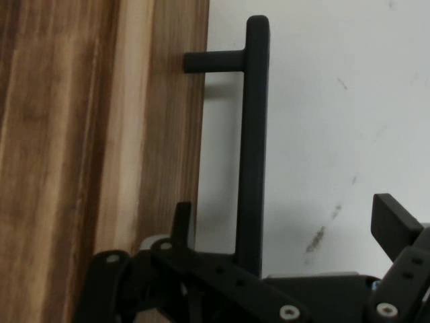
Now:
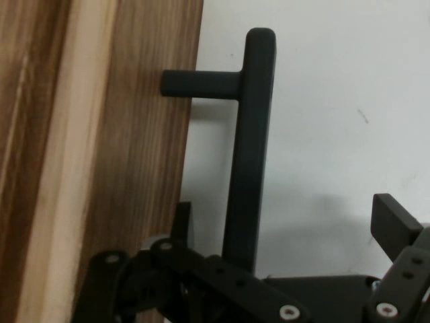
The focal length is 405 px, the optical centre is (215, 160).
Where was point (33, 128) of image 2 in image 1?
[103, 89]
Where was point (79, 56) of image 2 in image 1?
[130, 38]
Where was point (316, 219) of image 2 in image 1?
[308, 167]
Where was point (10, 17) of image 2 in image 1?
[83, 12]
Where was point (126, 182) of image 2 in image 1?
[164, 133]
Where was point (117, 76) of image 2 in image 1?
[156, 53]
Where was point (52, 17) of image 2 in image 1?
[111, 12]
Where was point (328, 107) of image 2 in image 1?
[314, 79]
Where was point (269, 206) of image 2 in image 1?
[270, 160]
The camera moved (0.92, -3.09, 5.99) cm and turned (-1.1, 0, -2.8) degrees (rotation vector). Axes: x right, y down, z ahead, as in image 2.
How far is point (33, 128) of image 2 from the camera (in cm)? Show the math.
Match in image 1: (103, 89)
Lens distortion: small
With the camera's turn undone = (103, 89) rotated by (1.1, 0, 2.8) degrees = (106, 76)
Parallax in x = 106 - 33 = 73 px
Pixels from centre = 106 - 215 = -109 px
Depth = (focal length · move right - pixels from centre · move ahead) / parallax = (405 · 0.92 - (-109) · 5.99) / 73 = (372.6 - (-652.91)) / 73 = 1025.51 / 73 = 14.0 cm
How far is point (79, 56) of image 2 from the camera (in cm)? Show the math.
Match in image 1: (130, 38)
Lens distortion: small
With the camera's turn undone = (130, 38) rotated by (1.1, 0, 2.8) degrees = (136, 25)
Parallax in x = 136 - 79 = 57 px
Pixels from centre = 136 - 215 = -79 px
Depth = (focal length · move right - pixels from centre · move ahead) / parallax = (405 · 0.92 - (-79) · 5.99) / 57 = (372.6 - (-473.21)) / 57 = 845.81 / 57 = 14.8 cm
